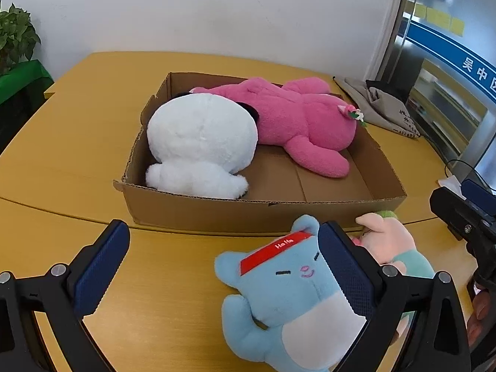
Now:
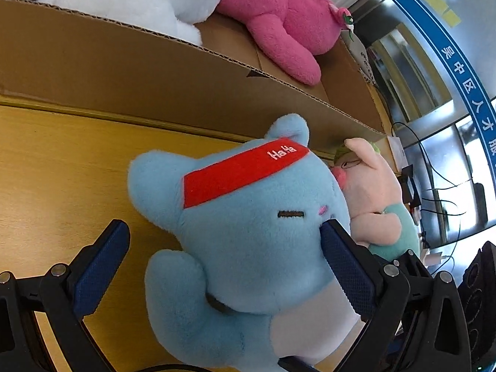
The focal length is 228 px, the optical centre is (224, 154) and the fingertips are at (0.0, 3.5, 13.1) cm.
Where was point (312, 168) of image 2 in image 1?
[301, 248]
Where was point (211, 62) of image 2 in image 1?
[247, 206]
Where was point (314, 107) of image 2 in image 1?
[320, 208]
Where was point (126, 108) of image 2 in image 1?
[211, 228]
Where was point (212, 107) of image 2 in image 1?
[258, 221]
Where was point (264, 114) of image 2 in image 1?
[291, 218]
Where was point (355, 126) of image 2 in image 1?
[368, 205]
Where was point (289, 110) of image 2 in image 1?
[303, 213]
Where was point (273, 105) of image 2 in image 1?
[293, 213]
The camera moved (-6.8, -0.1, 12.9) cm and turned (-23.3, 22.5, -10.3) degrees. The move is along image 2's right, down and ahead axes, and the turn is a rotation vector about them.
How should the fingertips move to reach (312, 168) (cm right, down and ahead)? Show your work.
In image 1: (301, 248)
Lens distortion: noticeable, but triangulation still works here
Corrected for the turn = (301, 248) rotated by (23.3, -22.5, 10.3) degrees = (198, 151)
Parallax in x = 198 - 312 = -114 px
Pixels from centre = 198 - 224 = -26 px
Depth = (focal length * move right - pixels from centre * move ahead) / parallax = (228 * (-6.8) - (-26) * 12.9) / (-114) = (-1550.4 - (-335.4)) / (-114) = -1215 / (-114) = 10.7 cm
Right of the camera ≈ 4.4 cm
Down from the camera ≈ 0.7 cm
Offset = (right, down, depth) - fingertips = (4.4, 0.7, 10.7) - (0.0, 3.5, 13.1) = (4.4, -2.8, -2.4) cm
Between the fingers? no
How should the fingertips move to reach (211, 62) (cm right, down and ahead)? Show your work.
In image 1: (247, 206)
Lens distortion: small
Corrected for the turn = (247, 206) rotated by (23.3, -22.5, 10.3) degrees = (153, 106)
Parallax in x = 153 - 211 = -58 px
Pixels from centre = 153 - 224 = -71 px
Depth = (focal length * move right - pixels from centre * move ahead) / parallax = (228 * (-6.8) - (-71) * 12.9) / (-58) = (-1550.4 - (-915.9)) / (-58) = -634.5 / (-58) = 10.9 cm
Right of the camera ≈ -0.6 cm
Down from the camera ≈ -4.7 cm
Offset = (right, down, depth) - fingertips = (-0.6, -4.7, 10.9) - (0.0, 3.5, 13.1) = (-0.6, -8.2, -2.2) cm
Between the fingers? no
